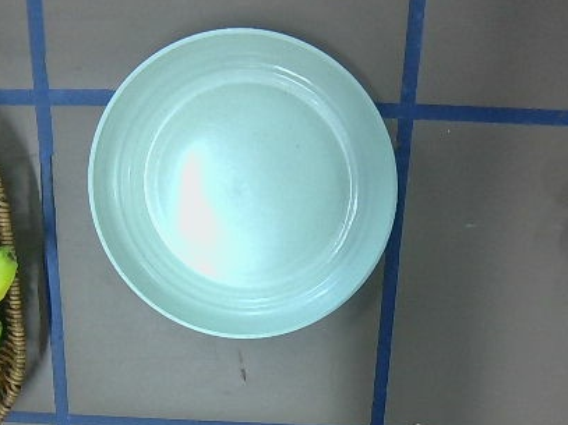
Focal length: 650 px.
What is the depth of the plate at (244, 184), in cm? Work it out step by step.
True size ≈ 19.5 cm
Edges: (225, 30), (259, 336)
Size in the image = √((259 − 225)² + (336 − 30)²) = 308 px
Distance = focal length × true size / size in the image = 650 × 19.5 / 308 = 41.2 cm
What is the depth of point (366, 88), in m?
0.42
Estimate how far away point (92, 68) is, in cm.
42.0
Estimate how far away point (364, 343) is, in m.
0.47
